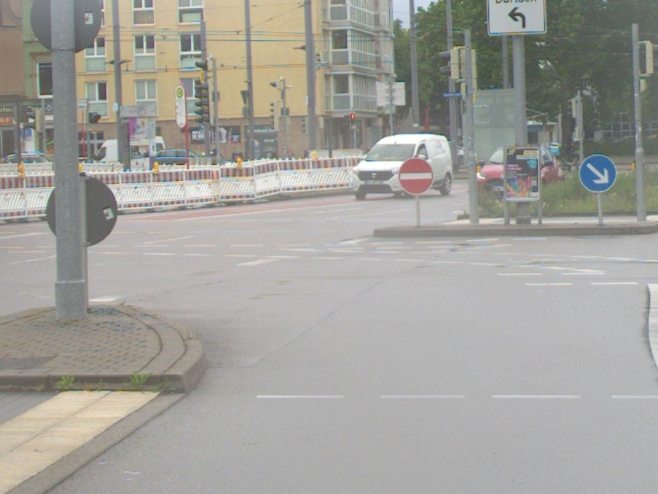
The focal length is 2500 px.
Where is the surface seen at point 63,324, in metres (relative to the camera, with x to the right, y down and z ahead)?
(-2.08, 0.60, 19.83)

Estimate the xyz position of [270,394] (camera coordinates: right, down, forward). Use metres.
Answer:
(-0.35, 0.89, 15.34)

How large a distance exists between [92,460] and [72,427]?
1345mm

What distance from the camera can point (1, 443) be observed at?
12.8 m

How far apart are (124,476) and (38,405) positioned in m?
3.08

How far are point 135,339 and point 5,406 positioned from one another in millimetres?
3485

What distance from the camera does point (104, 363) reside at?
16105mm

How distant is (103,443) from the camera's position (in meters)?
12.9

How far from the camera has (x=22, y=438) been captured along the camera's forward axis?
12987mm

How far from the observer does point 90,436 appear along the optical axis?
1304 centimetres

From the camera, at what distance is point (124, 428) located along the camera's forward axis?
13.5 m

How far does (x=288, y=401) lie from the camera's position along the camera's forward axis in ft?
48.7

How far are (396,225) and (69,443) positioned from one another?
27394 mm

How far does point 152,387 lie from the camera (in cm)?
1516

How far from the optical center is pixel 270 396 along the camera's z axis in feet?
50.5

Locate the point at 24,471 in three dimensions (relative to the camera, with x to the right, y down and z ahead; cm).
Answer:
(-141, 103, 1173)
